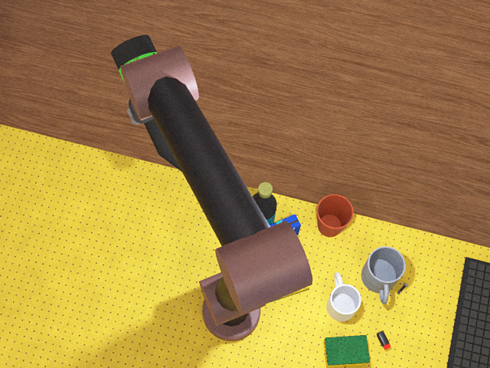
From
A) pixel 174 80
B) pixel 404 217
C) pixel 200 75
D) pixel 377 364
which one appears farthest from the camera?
pixel 200 75

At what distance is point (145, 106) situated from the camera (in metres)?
1.388

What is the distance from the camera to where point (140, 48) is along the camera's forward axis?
1658 millimetres

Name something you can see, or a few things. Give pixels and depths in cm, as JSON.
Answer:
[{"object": "mug", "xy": [343, 300], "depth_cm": 186.5}, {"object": "plug", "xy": [383, 340], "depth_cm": 182.1}]

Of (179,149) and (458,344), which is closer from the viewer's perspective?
(179,149)

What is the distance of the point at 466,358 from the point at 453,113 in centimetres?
133.2

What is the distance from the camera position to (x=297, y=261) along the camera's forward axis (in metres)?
1.119

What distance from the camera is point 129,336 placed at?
1.827 metres

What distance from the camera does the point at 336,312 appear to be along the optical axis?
1794 mm

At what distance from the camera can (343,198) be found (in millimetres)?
1857

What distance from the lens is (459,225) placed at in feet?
9.155

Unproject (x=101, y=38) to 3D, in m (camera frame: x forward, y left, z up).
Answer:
(3.025, 0.532, 0.538)

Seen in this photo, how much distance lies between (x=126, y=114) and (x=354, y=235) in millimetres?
1255

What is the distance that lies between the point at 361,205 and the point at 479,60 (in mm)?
744

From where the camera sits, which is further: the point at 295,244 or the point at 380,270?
the point at 380,270

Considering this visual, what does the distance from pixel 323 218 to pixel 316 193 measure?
887mm

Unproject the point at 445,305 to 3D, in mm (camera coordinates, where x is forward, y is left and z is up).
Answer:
(1871, -461, -278)

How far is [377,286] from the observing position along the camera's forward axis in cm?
183.0
